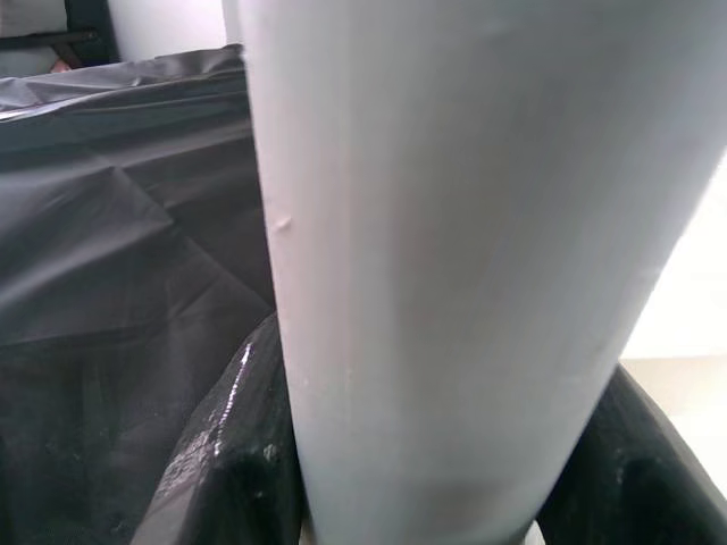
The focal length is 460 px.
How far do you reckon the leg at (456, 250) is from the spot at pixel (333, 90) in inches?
0.8

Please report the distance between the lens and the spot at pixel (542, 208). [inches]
1.8

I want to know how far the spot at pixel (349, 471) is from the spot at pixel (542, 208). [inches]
1.5

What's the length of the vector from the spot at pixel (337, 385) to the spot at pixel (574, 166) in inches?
1.4

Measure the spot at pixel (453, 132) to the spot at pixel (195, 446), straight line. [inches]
1.9

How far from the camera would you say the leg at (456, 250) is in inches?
1.9

